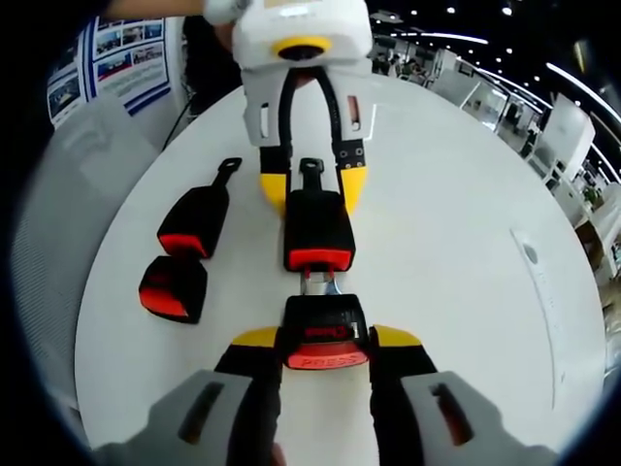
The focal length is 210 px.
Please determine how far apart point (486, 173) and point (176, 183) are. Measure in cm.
55.1 cm
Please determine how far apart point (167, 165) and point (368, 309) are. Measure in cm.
34.1 cm
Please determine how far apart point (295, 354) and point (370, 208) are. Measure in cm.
15.7 cm
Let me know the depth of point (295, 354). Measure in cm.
9.6 cm
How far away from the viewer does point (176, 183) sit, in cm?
22.0 cm
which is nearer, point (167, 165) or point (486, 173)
point (167, 165)
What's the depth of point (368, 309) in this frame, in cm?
14.2 cm
